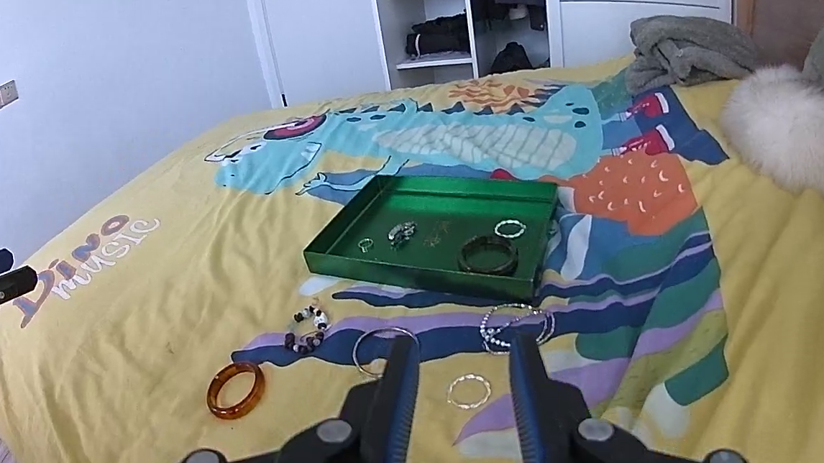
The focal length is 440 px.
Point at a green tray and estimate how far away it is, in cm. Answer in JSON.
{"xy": [452, 211], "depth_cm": 66.0}
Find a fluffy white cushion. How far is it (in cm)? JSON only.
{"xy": [784, 126], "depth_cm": 40.1}
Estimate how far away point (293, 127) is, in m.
1.189
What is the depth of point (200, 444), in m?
0.351
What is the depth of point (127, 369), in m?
0.424
